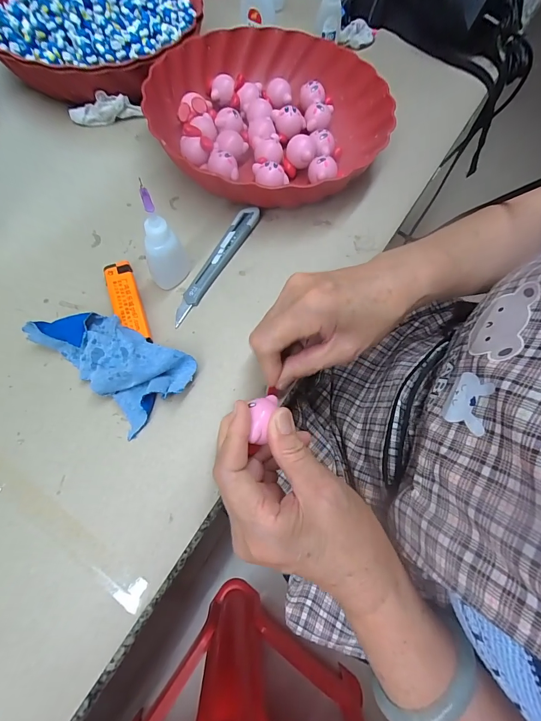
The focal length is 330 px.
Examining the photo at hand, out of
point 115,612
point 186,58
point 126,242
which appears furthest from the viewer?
point 186,58

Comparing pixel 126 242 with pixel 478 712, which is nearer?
pixel 478 712

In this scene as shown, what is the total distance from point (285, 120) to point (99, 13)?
0.776 feet

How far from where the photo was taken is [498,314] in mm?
199

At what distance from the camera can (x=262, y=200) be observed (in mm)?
303

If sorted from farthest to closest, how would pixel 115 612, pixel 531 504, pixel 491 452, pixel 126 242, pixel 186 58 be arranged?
pixel 186 58 → pixel 126 242 → pixel 115 612 → pixel 491 452 → pixel 531 504

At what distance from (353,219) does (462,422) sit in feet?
0.754

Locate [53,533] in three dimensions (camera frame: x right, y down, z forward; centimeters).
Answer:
(-14.2, 11.3, 21.3)

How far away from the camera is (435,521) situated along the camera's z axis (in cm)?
18.2

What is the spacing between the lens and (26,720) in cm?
17.8

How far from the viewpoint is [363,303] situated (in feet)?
0.691

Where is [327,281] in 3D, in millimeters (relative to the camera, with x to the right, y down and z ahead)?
(37, -51, 210)

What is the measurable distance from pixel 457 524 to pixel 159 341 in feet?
0.778

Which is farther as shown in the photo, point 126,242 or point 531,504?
point 126,242

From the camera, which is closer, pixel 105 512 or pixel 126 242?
pixel 105 512

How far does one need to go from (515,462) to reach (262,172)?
30.9 cm

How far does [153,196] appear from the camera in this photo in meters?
0.332

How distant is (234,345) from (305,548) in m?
0.158

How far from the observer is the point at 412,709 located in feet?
0.588

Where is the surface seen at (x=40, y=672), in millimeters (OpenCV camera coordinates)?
(-132, 178, 186)

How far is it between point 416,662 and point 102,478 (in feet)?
0.721

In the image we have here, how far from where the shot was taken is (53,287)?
28.1cm

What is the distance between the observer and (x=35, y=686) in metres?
0.184
